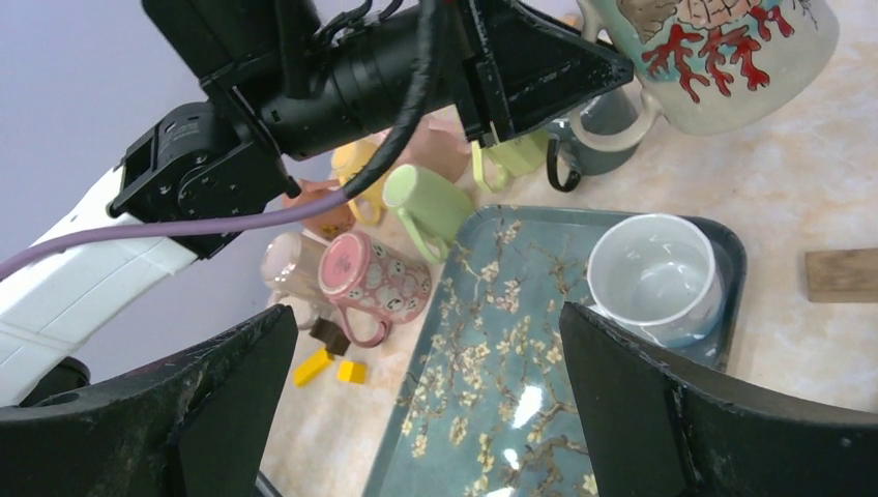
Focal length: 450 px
Sweeping a sheet leftward across the whole view, which ends up covered first: the green mug at (517, 155) or the teal shell-patterned mug at (730, 56)?
the teal shell-patterned mug
If a tool sits on the right side of the teal shell-patterned mug at (730, 56) in the camera's view and pushes it sideways, will the teal shell-patterned mug at (730, 56) move away from the gripper?
no
Is the dark grey mug at (608, 114) lost if only the left half of the frame is kept?
yes
Suppose one were moved onto the camera's line of sight to the other, both keeping their distances. Which of the teal shell-patterned mug at (730, 56) or the green mug at (517, 155) would do the blocking?
the teal shell-patterned mug
